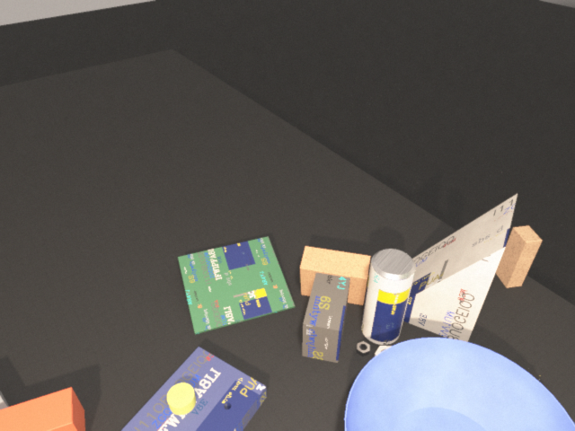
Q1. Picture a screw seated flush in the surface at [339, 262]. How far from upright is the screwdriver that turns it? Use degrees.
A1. ~11 degrees

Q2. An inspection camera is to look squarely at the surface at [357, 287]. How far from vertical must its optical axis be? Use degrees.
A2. ~79 degrees

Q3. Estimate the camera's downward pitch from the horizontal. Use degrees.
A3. ~39 degrees

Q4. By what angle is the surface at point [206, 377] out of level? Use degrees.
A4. ~0 degrees

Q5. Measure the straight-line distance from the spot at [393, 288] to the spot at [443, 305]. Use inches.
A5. ~4 inches

